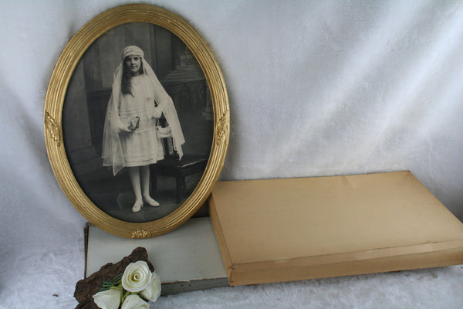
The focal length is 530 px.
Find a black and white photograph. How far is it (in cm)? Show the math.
Location: (138, 123)
Edge pixels: (138, 22), (138, 222)
Span in the image = 222 - 22 = 200 px
Actual span: about 43.0 cm
Distance = focal length * actual span / span in the image = 530 * 43.0 / 200 = 114.0 cm
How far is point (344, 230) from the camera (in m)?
1.15
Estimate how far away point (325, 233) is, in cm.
113.7
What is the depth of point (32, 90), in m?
1.12
